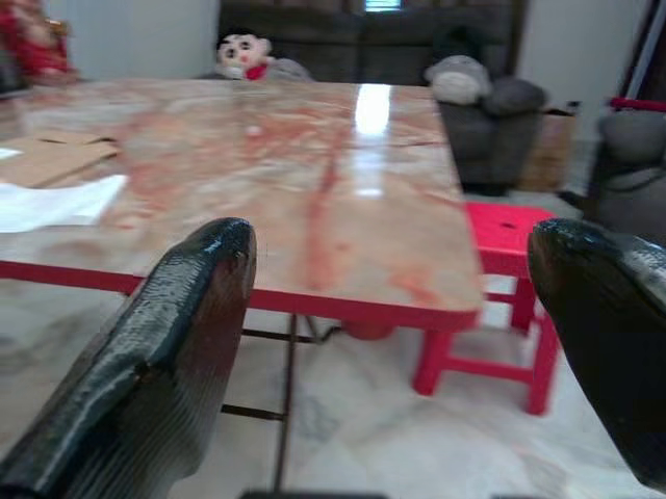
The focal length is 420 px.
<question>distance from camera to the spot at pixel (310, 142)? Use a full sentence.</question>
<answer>The distance from the camera to the spot at pixel (310, 142) is 58.5 centimetres.</answer>
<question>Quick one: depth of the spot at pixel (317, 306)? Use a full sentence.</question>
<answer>Relative to the camera, the spot at pixel (317, 306) sits at a depth of 28.2 centimetres.</answer>
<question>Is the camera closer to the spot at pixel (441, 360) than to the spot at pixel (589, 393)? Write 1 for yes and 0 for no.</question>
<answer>0</answer>
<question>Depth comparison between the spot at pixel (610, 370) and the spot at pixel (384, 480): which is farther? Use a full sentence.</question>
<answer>Of the pair the spot at pixel (610, 370) and the spot at pixel (384, 480), the one farther out is the spot at pixel (384, 480).</answer>
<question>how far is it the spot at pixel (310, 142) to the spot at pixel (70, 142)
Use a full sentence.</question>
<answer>The segment joining the spot at pixel (310, 142) and the spot at pixel (70, 142) has a length of 30.9 centimetres.</answer>
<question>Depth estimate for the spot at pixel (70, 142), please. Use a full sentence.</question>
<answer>In camera coordinates, the spot at pixel (70, 142) has a depth of 53.5 centimetres.</answer>
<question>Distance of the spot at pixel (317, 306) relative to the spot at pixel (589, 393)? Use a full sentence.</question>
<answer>Measured point to point, the spot at pixel (589, 393) and the spot at pixel (317, 306) are 20.9 centimetres apart.</answer>
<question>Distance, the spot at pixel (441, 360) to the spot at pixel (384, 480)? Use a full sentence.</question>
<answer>The distance of the spot at pixel (441, 360) from the spot at pixel (384, 480) is about 29.4 centimetres.</answer>
